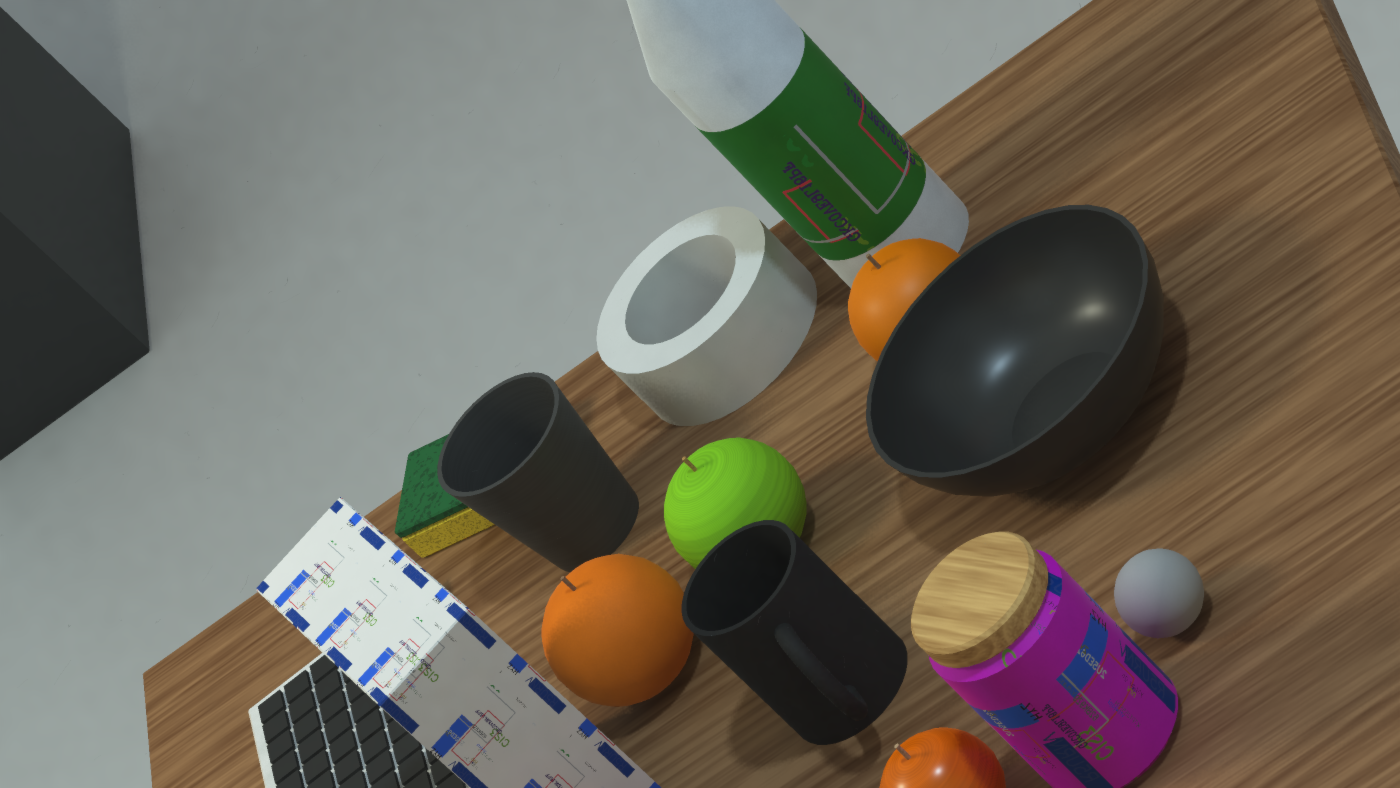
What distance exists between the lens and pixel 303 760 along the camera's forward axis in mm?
3010

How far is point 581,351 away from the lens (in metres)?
4.47

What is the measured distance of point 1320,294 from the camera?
8.955 feet

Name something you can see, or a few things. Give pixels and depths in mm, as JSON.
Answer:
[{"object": "ball", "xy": [1159, 593], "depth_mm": 2605}]

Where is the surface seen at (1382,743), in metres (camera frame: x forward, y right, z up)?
(2.493, 0.309, -0.158)

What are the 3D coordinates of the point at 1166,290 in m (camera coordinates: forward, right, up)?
(2.812, 0.239, 0.053)

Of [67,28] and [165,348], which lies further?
[67,28]

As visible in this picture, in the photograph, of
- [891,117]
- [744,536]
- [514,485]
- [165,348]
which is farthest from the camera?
[165,348]

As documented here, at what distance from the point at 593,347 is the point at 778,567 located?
1.72m

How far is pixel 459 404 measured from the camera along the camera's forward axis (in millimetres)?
4540

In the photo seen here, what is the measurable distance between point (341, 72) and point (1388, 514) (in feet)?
8.36

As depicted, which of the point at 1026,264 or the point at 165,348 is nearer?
the point at 1026,264

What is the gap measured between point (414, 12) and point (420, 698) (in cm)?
242.3

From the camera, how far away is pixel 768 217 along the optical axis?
4.42 m

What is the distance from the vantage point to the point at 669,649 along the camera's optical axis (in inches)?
111.61

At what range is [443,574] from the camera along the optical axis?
10.076 ft

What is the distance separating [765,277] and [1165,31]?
25.3 cm

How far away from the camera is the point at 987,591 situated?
2.54 m
